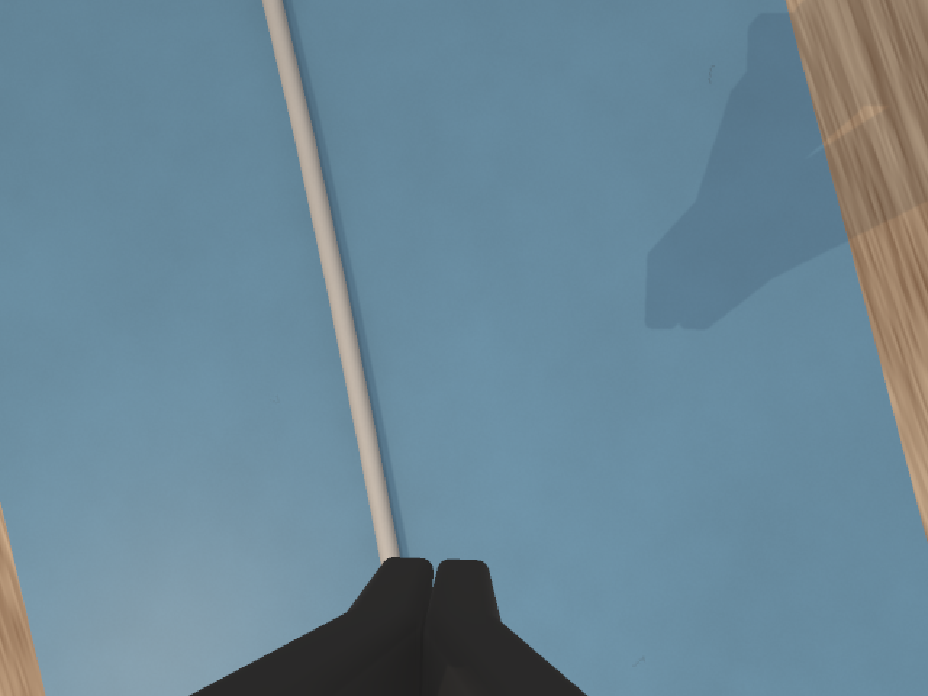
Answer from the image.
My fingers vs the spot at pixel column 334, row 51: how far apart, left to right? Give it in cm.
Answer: 4.4 cm left
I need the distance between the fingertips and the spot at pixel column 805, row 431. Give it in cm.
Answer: 17.3 cm
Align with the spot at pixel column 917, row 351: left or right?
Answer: Right
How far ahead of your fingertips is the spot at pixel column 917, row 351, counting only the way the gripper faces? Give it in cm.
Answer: 12.9 cm
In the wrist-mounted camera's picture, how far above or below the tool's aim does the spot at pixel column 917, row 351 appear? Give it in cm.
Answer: 4.7 cm up
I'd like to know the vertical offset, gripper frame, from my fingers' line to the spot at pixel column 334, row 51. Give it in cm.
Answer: 15.0 cm up
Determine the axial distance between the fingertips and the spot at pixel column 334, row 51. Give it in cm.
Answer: 12.6 cm
